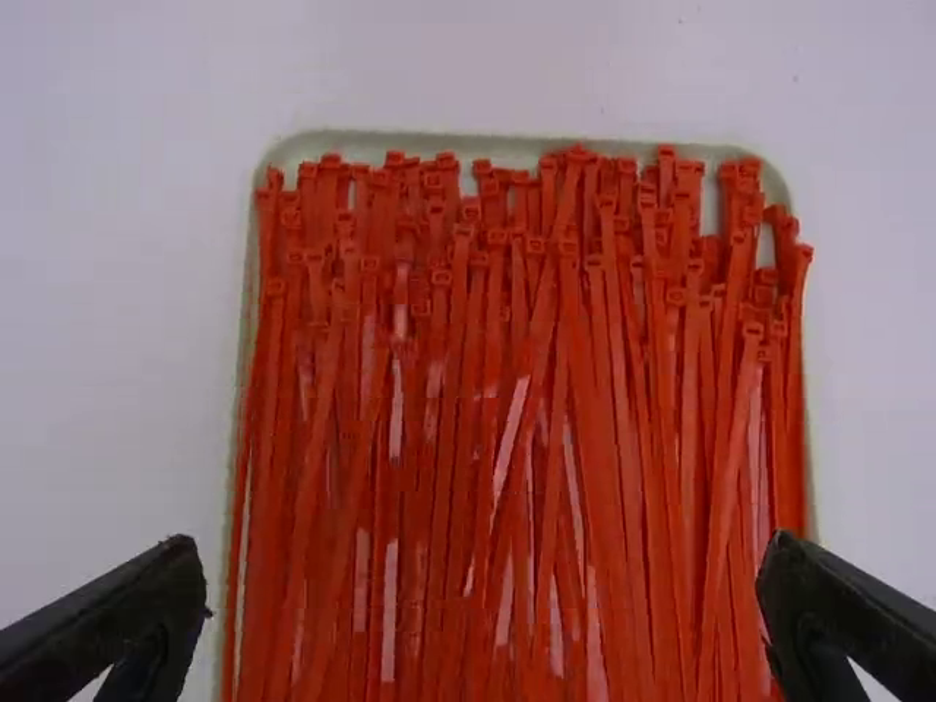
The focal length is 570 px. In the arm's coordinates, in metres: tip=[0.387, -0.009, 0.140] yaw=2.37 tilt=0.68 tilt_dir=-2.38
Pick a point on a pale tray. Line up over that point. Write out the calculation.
Pale tray: pixel (293, 146)
Spot straight below the gripper: (471, 516)
Offset right in the image ≈ -0.087 m
Offset up in the image ≈ 0.174 m
Image right, in the arm's axes = (cos(yaw), sin(yaw)) = (cos(2.37), sin(2.37)) = (-0.717, 0.697)
Image up, in the arm's axes = (-sin(yaw), cos(yaw)) = (-0.697, -0.717)
Move = offset right × image right + offset up × image up = -0.087 × (-0.717, 0.697) + 0.174 × (-0.697, -0.717) = (-0.059, -0.185) m
New position = tip + move = (0.387, -0.009) + (-0.059, -0.185) = (0.328, -0.194) m
Distance to move = √((-0.059)² + (-0.185)²) = 0.194 m
Lined up before the move (within 0.02 m)? 0.194 ≥ 0.02, so no
